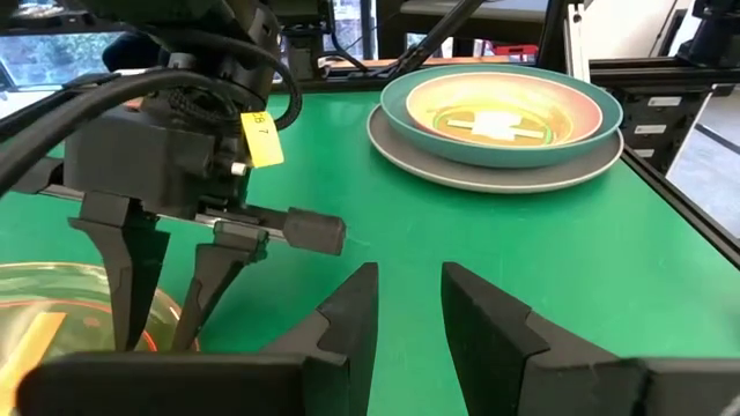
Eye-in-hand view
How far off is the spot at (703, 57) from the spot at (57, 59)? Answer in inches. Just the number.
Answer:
139.1
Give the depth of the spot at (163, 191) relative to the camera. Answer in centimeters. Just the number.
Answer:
16.3
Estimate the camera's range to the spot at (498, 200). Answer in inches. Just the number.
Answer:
12.9
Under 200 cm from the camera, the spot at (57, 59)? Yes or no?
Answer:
No
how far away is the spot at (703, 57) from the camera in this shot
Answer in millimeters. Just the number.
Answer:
528
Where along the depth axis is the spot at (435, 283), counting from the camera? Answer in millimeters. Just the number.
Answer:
256
